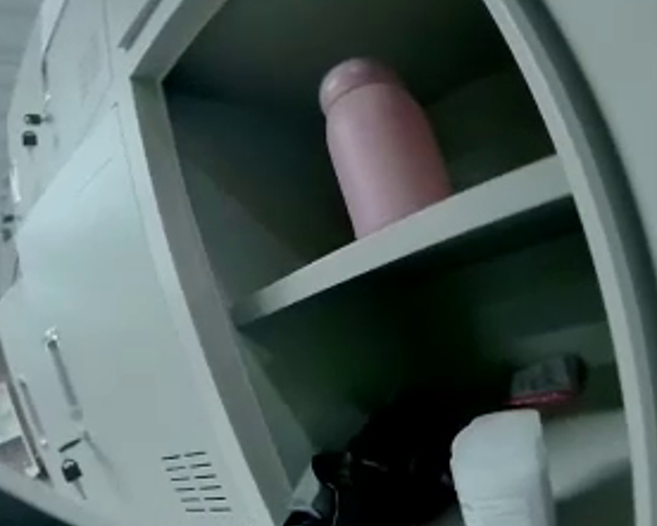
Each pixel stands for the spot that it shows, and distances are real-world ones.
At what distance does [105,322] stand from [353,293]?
285 mm

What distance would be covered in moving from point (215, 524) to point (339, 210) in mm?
405

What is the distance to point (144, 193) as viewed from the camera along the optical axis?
0.913 ft

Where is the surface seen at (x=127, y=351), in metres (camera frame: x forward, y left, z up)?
(0.299, 0.184, -0.072)

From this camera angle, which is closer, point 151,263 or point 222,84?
point 151,263

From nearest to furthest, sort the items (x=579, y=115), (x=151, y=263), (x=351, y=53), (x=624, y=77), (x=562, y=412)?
1. (x=624, y=77)
2. (x=579, y=115)
3. (x=151, y=263)
4. (x=562, y=412)
5. (x=351, y=53)

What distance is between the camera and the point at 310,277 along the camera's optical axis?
9.99 inches

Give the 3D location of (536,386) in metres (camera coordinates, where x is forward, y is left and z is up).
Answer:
(0.390, -0.262, -0.145)

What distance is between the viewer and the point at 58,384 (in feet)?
1.198

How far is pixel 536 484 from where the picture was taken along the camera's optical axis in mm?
125

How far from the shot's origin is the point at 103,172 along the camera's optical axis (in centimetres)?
31.2

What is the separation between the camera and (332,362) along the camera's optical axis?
0.383 meters

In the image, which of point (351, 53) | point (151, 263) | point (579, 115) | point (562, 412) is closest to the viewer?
point (579, 115)

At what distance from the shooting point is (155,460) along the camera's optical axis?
29.1 cm

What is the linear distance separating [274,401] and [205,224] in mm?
173

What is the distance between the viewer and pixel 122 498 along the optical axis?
0.327 meters

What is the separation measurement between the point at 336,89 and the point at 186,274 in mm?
172

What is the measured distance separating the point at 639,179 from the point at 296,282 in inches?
8.34

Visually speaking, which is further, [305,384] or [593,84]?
[305,384]

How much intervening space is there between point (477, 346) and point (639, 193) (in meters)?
0.470

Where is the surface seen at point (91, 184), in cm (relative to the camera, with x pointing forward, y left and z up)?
(32.1, 22.4, 8.3)

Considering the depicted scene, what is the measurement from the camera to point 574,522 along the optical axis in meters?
0.153

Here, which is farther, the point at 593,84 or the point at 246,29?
the point at 246,29
